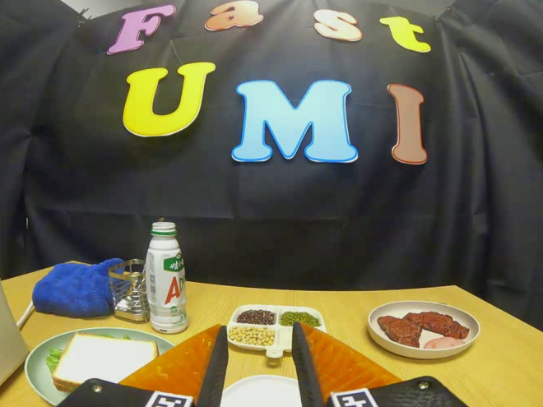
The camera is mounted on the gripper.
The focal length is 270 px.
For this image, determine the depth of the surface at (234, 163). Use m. 0.720
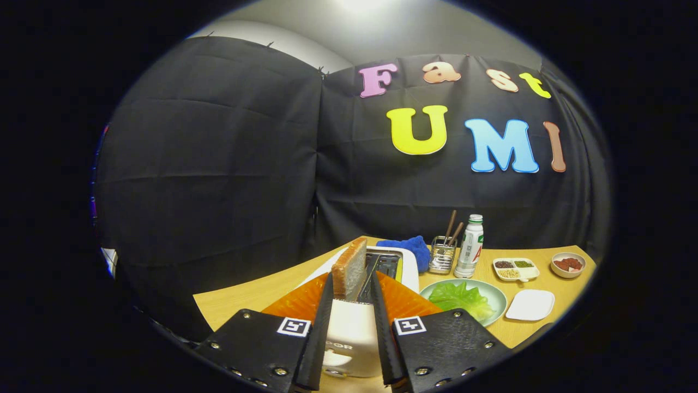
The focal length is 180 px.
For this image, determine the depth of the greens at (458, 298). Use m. 0.268
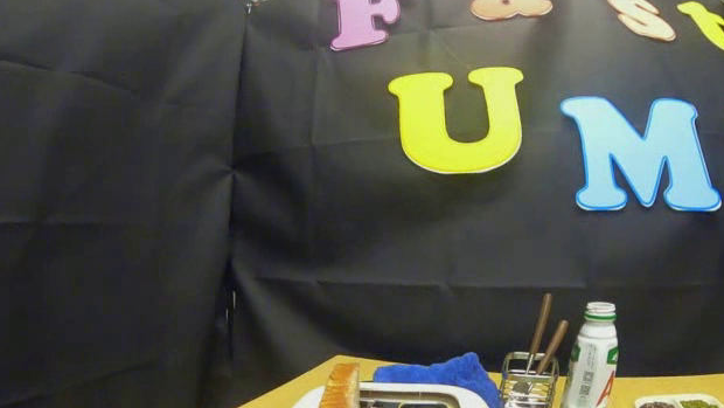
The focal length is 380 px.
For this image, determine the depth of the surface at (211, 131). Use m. 0.960
